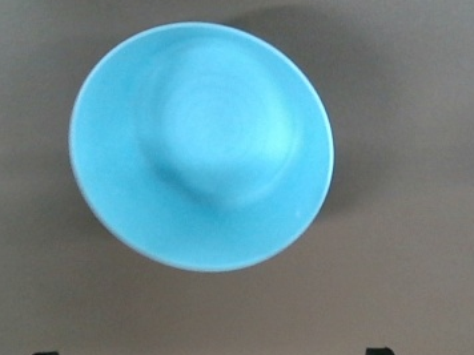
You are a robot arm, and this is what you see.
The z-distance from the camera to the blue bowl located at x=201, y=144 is 27.3 cm.
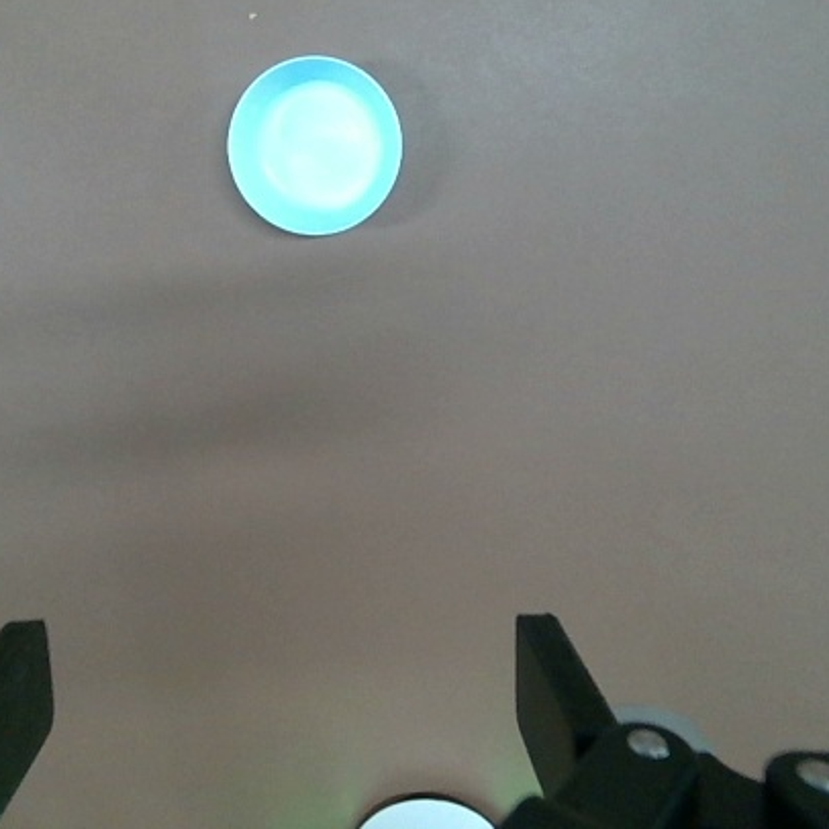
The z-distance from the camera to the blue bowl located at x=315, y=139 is 57.1 cm.
